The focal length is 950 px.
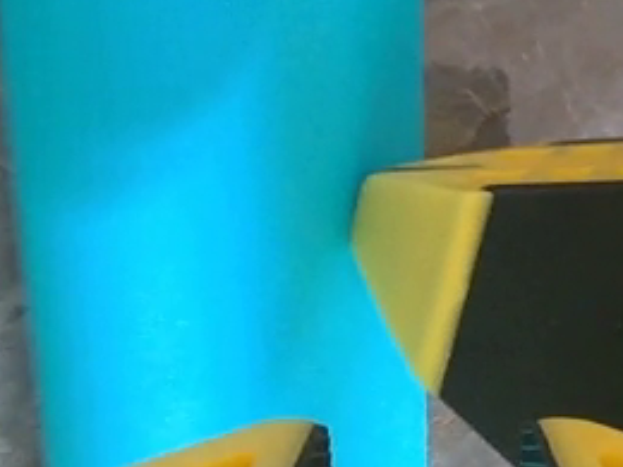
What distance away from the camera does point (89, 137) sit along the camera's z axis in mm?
137

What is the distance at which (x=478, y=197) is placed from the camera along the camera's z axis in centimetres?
14.4

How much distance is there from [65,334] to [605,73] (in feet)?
0.43

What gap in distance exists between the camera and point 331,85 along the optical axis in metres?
0.17

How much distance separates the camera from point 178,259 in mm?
149

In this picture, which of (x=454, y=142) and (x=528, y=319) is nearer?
(x=528, y=319)

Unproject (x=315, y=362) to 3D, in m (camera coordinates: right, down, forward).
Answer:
(0.001, 0.023, 0.176)

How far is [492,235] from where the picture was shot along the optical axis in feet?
0.47

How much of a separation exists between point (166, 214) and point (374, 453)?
0.243 feet

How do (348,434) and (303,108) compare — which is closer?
(303,108)

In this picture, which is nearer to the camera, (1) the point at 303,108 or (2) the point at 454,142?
(1) the point at 303,108

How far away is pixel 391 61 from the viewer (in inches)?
6.81

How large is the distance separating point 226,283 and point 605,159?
6.6 cm

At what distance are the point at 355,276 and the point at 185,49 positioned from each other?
60mm

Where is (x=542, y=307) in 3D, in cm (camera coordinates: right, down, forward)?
(3.5, 1.1, 14.3)

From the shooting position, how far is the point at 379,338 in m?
0.19

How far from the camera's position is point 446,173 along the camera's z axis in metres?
0.16

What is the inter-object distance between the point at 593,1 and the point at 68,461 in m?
0.14

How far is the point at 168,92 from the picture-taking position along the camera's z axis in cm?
14.0

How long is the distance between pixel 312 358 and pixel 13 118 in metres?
0.07

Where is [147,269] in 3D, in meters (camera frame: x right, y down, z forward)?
(-0.024, 0.005, 0.147)
